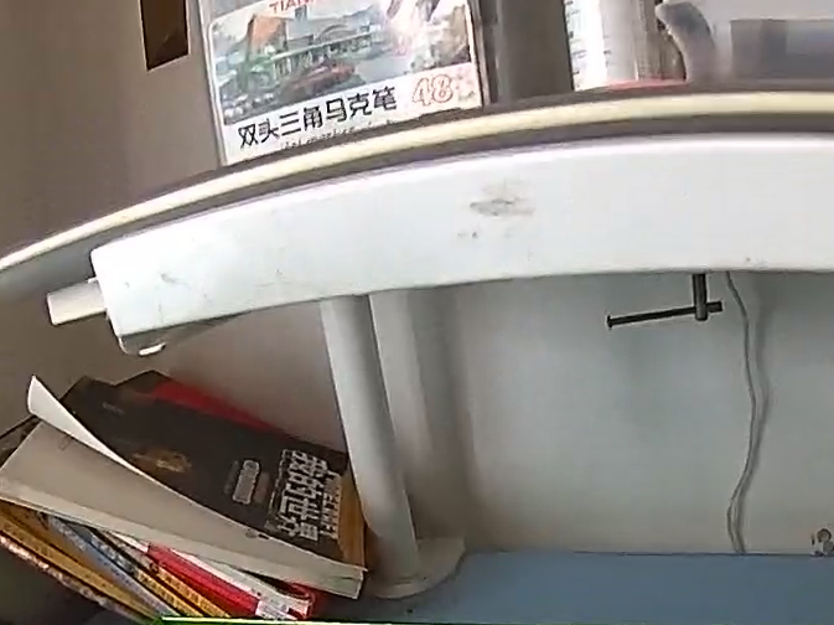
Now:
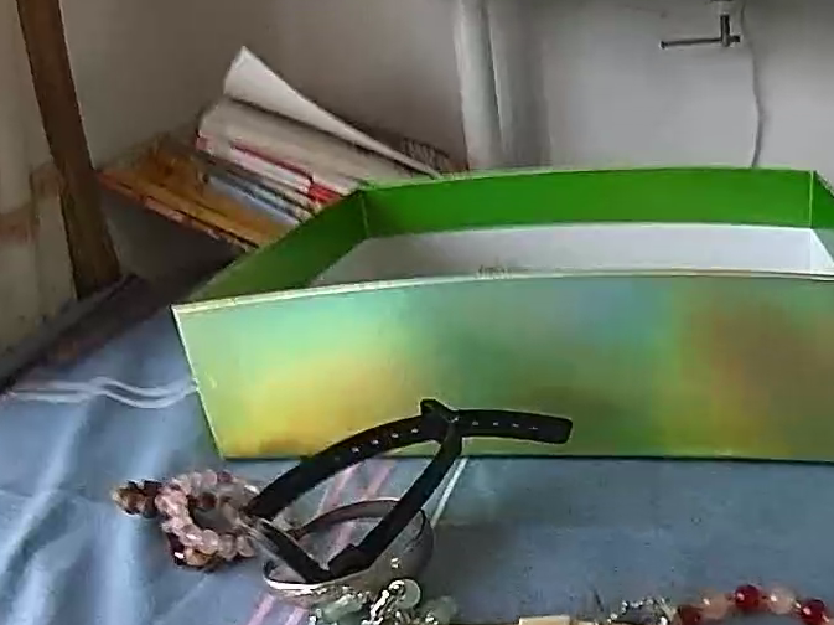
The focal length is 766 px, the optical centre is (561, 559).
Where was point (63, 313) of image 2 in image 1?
out of view
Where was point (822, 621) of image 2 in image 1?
out of view
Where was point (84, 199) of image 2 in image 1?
out of view
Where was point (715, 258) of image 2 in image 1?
out of view
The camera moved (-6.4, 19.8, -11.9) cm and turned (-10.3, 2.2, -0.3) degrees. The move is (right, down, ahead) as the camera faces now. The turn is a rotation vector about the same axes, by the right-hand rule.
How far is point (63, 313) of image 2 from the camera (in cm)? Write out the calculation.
Match in image 1: out of view, so can't triangulate
Depth by eye: about 47.6 cm
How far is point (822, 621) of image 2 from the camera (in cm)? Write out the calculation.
Match in image 1: out of view, so can't triangulate
Depth by eye: about 20.8 cm
